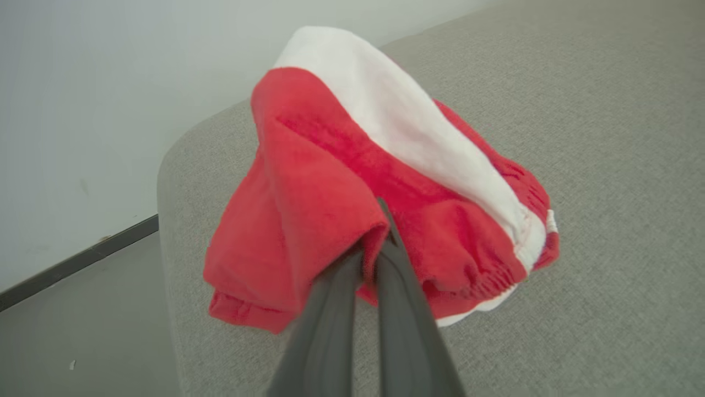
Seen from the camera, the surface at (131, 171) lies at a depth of 58 cm.
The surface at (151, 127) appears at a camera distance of 53 cm.
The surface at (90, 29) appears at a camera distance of 38 cm.
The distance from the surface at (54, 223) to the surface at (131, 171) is 23 cm.
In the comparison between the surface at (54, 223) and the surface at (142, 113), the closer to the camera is the surface at (142, 113).
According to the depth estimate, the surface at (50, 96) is 42 cm from the camera.
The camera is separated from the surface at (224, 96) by 55 cm.
